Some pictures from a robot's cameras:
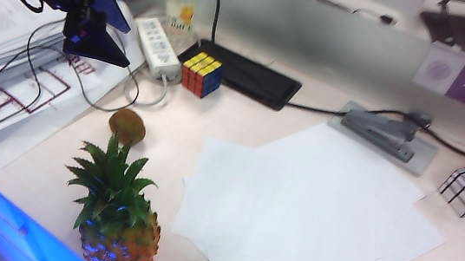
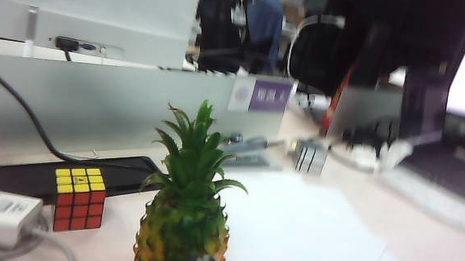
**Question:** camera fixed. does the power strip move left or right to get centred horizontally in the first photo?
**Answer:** right

